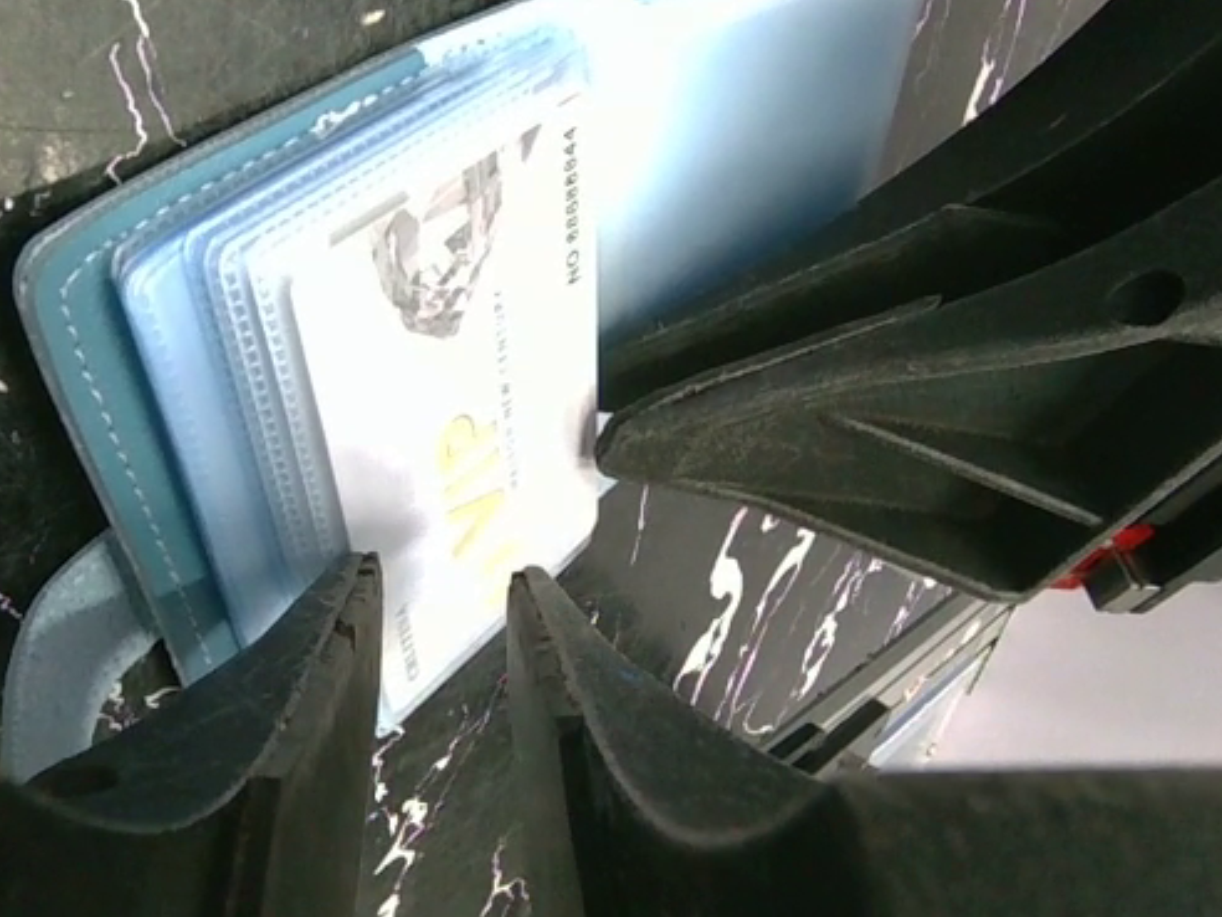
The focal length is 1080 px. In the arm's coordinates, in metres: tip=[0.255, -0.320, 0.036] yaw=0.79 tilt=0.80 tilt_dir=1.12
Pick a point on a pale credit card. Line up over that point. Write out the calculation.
Pale credit card: at (448, 294)
Where the gripper would land: (394, 551)
Gap right in the image ~ 0.011 m
Gap up in the image ~ 0.037 m
Image right, in the arm's axes = (cos(yaw), sin(yaw)) = (cos(0.79), sin(0.79)) = (0.704, 0.710)
Image up, in the arm's axes = (-sin(yaw), cos(yaw)) = (-0.710, 0.704)
Move = gap right * image right + gap up * image up = 0.011 * (0.704, 0.710) + 0.037 * (-0.710, 0.704) = (-0.019, 0.034) m
Goal = tip + move = (0.255, -0.320) + (-0.019, 0.034) = (0.236, -0.286) m
Distance to move = sqrt((-0.019)**2 + 0.034**2) = 0.039 m
Lined up already (within 0.02 m)? 0.039 >= 0.02, so no
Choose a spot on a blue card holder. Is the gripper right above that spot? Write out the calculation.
Blue card holder: at (741, 28)
Where the gripper would land: (394, 551)
Gap right in the image ~ 0.072 m
Gap up in the image ~ 0.060 m
Image right, in the arm's axes = (cos(yaw), sin(yaw)) = (cos(0.79), sin(0.79)) = (0.704, 0.710)
Image up, in the arm's axes = (-sin(yaw), cos(yaw)) = (-0.710, 0.704)
Move = gap right * image right + gap up * image up = 0.072 * (0.704, 0.710) + 0.060 * (-0.710, 0.704) = (0.008, 0.093) m
Goal = tip + move = (0.255, -0.320) + (0.008, 0.093) = (0.263, -0.227) m
Distance to move = sqrt(0.008**2 + 0.093**2) = 0.093 m
Lined up (within 0.02 m)? 0.093 >= 0.02, so no
